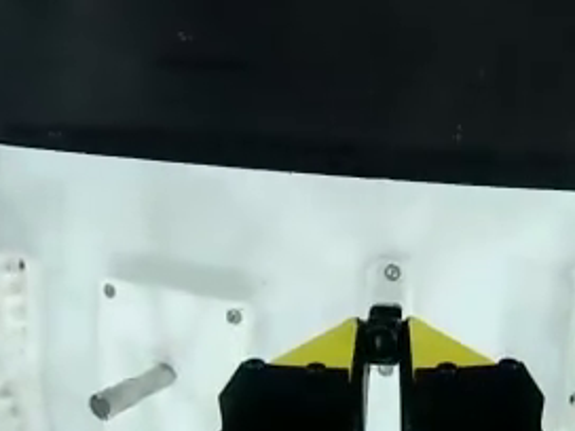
- Depth reading at the point at (303, 317)? Round it.
- around 15 centimeters
- Give the depth of the point at (68, 189) relative to the camera. Round it.
- around 17 centimeters
- How far away does the point at (320, 178) sit from the point where this was shot? Round it.
- around 15 centimeters
- Looking at this photo, what's the depth of the point at (442, 91)? Round it.
- around 15 centimeters
- If I'm looking through this camera, how far away is the point at (354, 290)? Round it.
- around 14 centimeters
- Tell me the distance between the point at (354, 290) and the point at (438, 108). Round it.
- around 7 centimeters
- How far is the point at (438, 108) from where the picture was taken? Round it.
- around 15 centimeters
